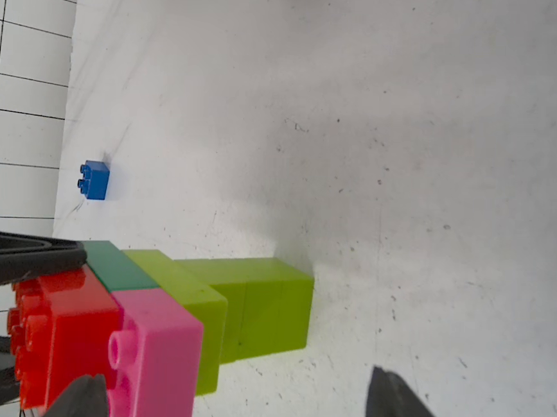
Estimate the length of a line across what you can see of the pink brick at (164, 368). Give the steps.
Physical size ≈ 2.5 cm
Edges: (112, 365), (197, 370)
Size in the image = √((197 - 112)² + (370 - 365)²) = 85 px
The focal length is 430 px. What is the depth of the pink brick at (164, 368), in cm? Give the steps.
Distance from the camera = focal length · physical size / size in the image = 430 · 2.5 / 85 = 12.6 cm
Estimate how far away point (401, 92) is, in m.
0.17
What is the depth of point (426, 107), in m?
0.16
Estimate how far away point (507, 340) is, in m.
0.13
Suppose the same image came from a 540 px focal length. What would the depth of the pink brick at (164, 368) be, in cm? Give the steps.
Distance from the camera = focal length · physical size / size in the image = 540 · 2.5 / 85 = 15.9 cm
